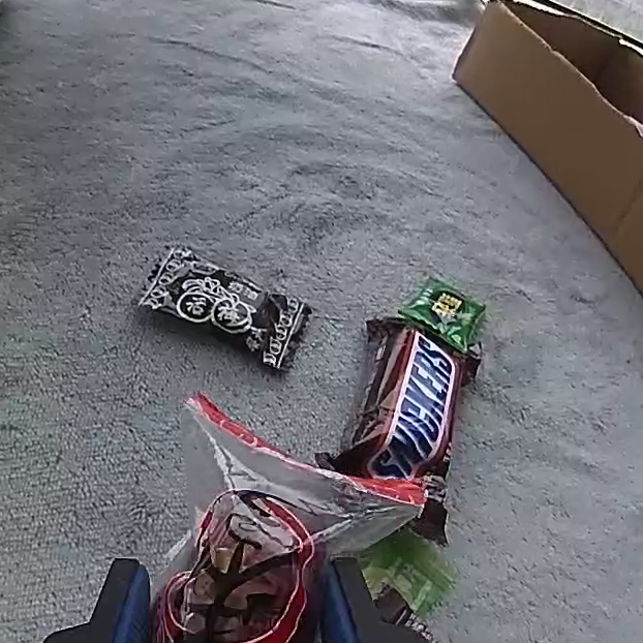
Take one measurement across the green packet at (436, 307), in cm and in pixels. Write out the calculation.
Actual span ≈ 2.5 cm
Opposite edges: (414, 295), (477, 331)
Span in pixels = √((477 − 414)² + (331 − 295)²) = 73 px
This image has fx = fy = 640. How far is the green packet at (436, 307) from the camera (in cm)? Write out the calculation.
Distance = focal length × actual span / span in pixels = 640 × 2.5 / 73 = 21.9 cm
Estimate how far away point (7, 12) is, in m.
0.278
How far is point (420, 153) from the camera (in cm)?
28.3
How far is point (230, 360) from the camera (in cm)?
19.1
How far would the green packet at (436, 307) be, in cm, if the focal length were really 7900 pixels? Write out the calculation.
Distance = focal length × actual span / span in pixels = 7900 × 2.5 / 73 = 270.5 cm
